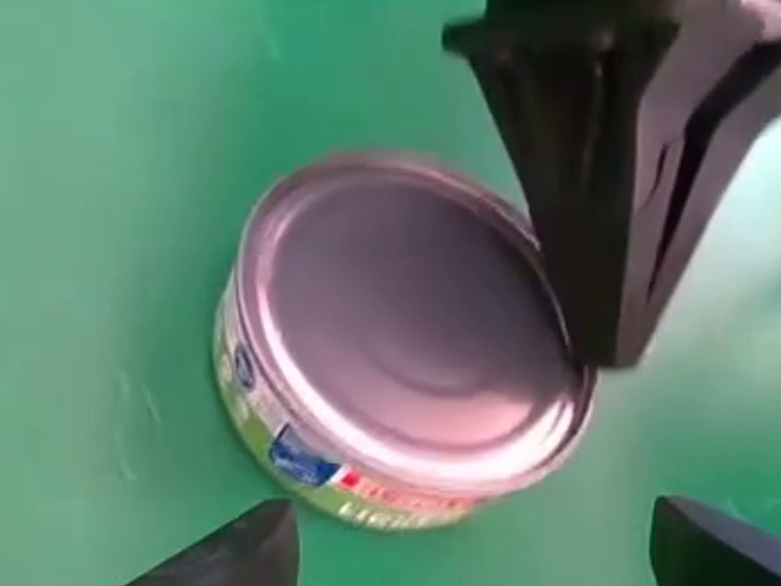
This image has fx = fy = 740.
(1) Figure out whether the silver-lidded can @ column 393, row 335 lies left or right of the hand.
Solution: left
(2) How far should the fingers shift up or down, in the wrist frame, to be in line with the silver-lidded can @ column 393, row 335? In mm, please. Number only. Positive means down.
Solution: -15
(3) How far away from the viewer does the silver-lidded can @ column 393, row 335 sit? In mm, please. Number only.
Solution: 152
